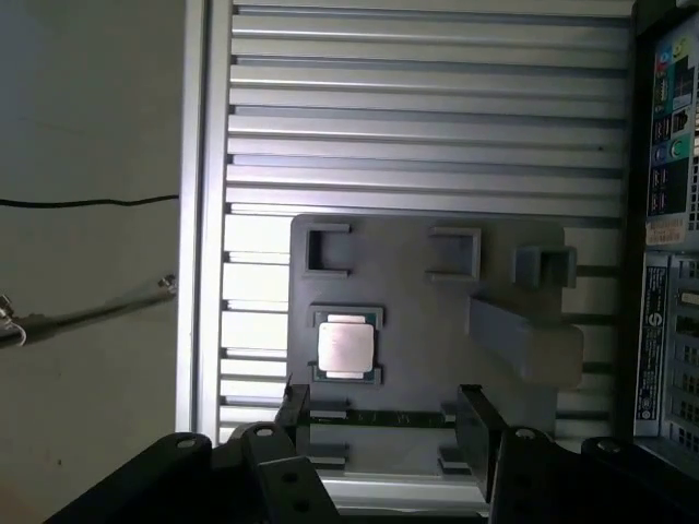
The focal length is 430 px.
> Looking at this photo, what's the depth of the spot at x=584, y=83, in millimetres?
The camera is 341 millimetres from the spot at x=584, y=83.
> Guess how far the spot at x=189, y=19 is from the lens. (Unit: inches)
About 13.6 inches.
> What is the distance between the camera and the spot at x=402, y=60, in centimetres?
The camera is 34.5 centimetres from the spot at x=402, y=60.
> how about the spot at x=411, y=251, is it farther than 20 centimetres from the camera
yes
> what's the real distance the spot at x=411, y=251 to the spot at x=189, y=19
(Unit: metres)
Just about 0.259 metres.
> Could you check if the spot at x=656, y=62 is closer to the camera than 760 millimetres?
yes
